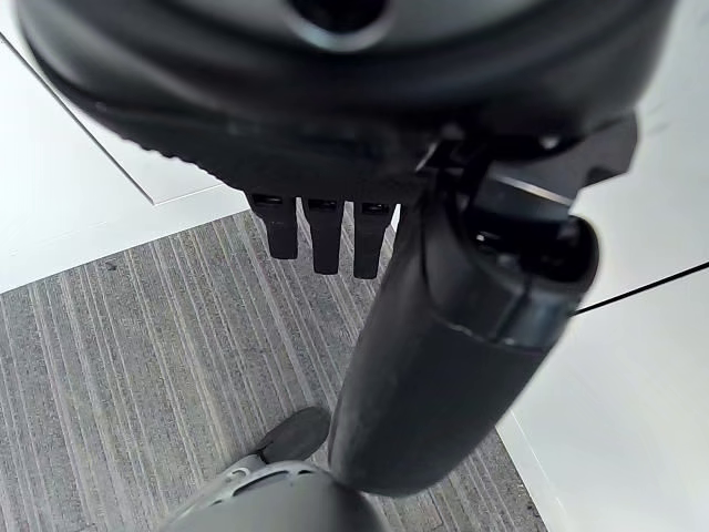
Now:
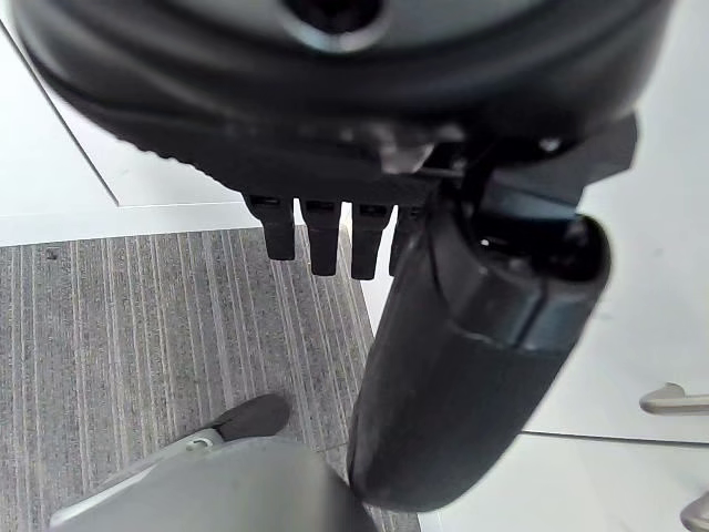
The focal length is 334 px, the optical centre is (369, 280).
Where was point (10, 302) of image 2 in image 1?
[88, 314]
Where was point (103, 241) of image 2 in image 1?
[151, 244]
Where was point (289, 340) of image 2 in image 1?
[338, 298]
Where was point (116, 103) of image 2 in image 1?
on the gripper
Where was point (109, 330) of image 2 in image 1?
[176, 321]
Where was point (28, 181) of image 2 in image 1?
[69, 197]
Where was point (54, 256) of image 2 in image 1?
[114, 267]
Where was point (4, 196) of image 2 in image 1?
[54, 218]
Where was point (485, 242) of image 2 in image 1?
on the gripper
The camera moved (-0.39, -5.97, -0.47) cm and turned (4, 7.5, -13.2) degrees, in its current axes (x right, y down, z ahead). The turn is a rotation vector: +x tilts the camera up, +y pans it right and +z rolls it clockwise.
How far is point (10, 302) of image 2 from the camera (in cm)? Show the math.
Same point in image 1: (88, 314)
Lens distortion: small
Corrected for the turn = (88, 314) rotated by (-4, -7.5, 13.2) degrees = (-1, 264)
Parallax in y = 264 - 302 = -38 px
Pixels from centre = 264 - 280 = -16 px
Depth = (focal length * move down - pixels from centre * move ahead) / parallax = (334 * (-5.97) - (-16) * (-0.47)) / (-38) = (-1993.98 - 7.52) / (-38) = -2001.5 / (-38) = 52.7 cm
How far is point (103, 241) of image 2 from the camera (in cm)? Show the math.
Same point in image 1: (151, 244)
Lens distortion: small
Corrected for the turn = (151, 244) rotated by (-4, -7.5, 13.2) degrees = (99, 207)
Parallax in y = 207 - 241 = -34 px
Pixels from centre = 207 - 280 = -73 px
Depth = (focal length * move down - pixels from centre * move ahead) / parallax = (334 * (-5.97) - (-73) * (-0.47)) / (-34) = (-1993.98 - 34.31) / (-34) = -2028.29 / (-34) = 59.7 cm
